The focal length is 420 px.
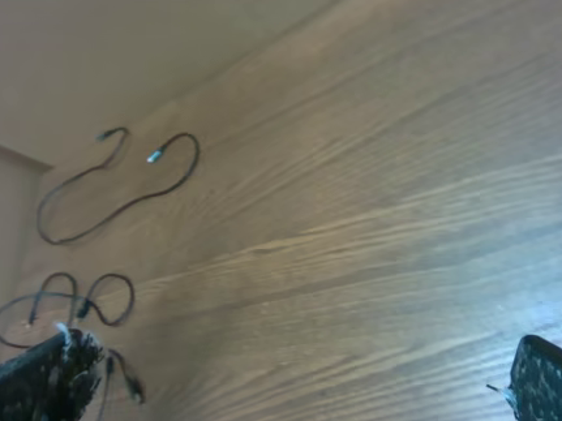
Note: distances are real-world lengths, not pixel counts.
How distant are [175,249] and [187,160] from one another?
0.165m

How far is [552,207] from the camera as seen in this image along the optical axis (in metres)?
0.394

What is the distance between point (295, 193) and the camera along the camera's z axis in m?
0.596

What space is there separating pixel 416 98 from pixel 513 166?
0.509 ft

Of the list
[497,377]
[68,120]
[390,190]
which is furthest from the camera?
[68,120]

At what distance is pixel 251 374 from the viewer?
0.544 m

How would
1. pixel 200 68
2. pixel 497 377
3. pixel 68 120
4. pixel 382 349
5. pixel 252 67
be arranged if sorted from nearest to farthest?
1. pixel 497 377
2. pixel 382 349
3. pixel 252 67
4. pixel 200 68
5. pixel 68 120

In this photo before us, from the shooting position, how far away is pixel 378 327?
46.3 centimetres

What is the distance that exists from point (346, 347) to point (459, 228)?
0.600 ft

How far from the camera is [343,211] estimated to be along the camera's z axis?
21.19 inches

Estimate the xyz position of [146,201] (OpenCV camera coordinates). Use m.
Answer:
(-0.248, -0.018, 0.804)

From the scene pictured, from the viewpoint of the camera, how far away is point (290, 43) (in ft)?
2.324

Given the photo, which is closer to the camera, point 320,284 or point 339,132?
point 320,284

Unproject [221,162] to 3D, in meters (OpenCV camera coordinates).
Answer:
(-0.099, -0.081, 0.715)

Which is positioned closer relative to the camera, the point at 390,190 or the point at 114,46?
the point at 390,190

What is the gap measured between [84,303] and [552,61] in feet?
2.733

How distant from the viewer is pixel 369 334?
46.7 centimetres

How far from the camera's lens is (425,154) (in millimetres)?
495

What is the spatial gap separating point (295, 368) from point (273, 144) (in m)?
0.326

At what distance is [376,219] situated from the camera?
0.506 m

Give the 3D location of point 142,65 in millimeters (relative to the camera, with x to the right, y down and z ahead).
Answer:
(-254, -269, 794)

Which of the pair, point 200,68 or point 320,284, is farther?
point 200,68

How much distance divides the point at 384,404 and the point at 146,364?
0.387 meters
